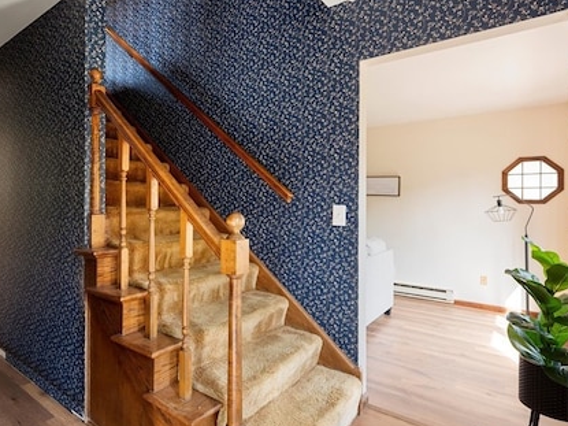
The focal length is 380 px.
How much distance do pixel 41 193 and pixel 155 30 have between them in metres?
1.89

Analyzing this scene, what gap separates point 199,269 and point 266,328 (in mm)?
588

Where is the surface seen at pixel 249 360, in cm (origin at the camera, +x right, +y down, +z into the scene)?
(-19, 76, 197)

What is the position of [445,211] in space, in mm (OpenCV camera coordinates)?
(2030, -21, 5208)

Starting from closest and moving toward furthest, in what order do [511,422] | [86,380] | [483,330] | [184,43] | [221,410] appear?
[221,410] < [86,380] < [511,422] < [184,43] < [483,330]

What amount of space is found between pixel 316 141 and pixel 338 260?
2.39ft

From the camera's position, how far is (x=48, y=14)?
2.21m

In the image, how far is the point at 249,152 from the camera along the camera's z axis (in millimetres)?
2667

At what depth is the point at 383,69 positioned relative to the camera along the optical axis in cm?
333

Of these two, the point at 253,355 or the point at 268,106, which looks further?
the point at 268,106

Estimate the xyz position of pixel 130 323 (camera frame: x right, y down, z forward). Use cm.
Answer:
(-76, 54, 180)

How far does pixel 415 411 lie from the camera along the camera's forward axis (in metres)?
2.36

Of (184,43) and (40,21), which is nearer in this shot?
(40,21)

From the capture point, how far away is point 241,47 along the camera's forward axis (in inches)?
106

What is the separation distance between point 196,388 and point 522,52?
3.20 metres

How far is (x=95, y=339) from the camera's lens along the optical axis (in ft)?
6.33

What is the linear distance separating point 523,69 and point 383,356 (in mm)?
2605

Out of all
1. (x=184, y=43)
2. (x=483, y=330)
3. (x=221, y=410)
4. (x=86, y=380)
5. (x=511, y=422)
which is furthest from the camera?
(x=483, y=330)

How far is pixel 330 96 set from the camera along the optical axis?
7.55ft

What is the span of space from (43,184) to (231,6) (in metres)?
1.82

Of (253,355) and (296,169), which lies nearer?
(253,355)

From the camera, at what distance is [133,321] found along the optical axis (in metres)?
1.82

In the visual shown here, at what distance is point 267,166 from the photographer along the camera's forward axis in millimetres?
2590
